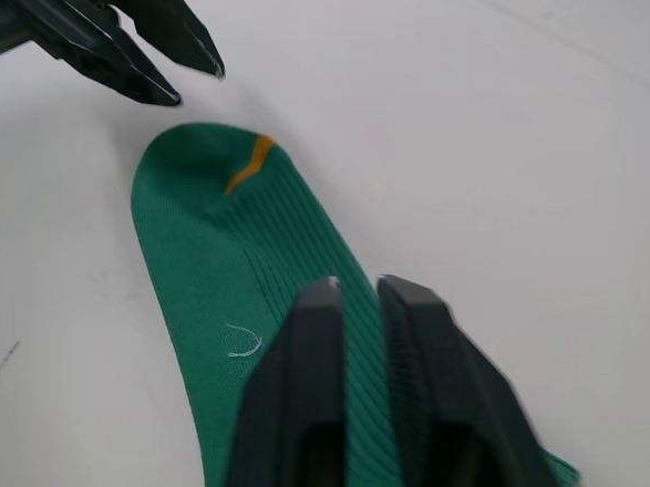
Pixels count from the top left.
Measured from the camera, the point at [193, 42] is 201 millimetres away.
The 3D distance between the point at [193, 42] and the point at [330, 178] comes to 93 millimetres.
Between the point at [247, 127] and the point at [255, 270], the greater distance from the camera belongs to the point at [247, 127].
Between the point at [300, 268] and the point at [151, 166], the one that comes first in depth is the point at [300, 268].
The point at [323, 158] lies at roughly 239 millimetres from the camera.
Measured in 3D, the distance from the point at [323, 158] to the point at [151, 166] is 90 millimetres.
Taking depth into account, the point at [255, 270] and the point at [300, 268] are 19 millimetres apart.
